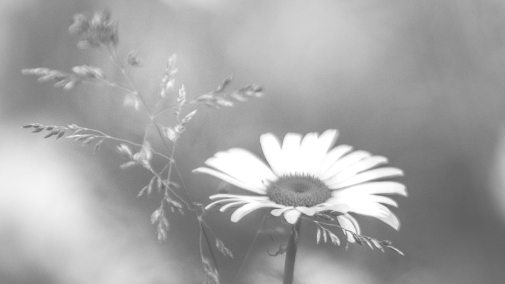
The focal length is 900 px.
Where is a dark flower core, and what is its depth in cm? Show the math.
Location: (298, 191)
Edges: (267, 190), (330, 192)
Span in pixels = sqrt((330 - 267)**2 + (192 - 190)**2) = 63 px
Real span ~ 1.4 cm
Depth = focal length * real span / span in pixels = 900 * 1.4 / 63 = 20.0 cm
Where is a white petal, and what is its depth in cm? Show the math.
Location: (367, 177)
Edges: (329, 186), (402, 169)
Span in pixels = sqrt((402 - 329)**2 + (186 - 169)**2) = 75 px
Real span ~ 1.7 cm
Depth = focal length * real span / span in pixels = 900 * 1.7 / 75 = 20.4 cm
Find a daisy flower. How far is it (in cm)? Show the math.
Location: (307, 180)
Edges: (195, 171), (406, 191)
Span in pixels = sqrt((406 - 195)**2 + (191 - 171)**2) = 212 px
Real span ~ 4.9 cm
Depth = focal length * real span / span in pixels = 900 * 4.9 / 212 = 20.8 cm
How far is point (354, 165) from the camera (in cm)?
21.8
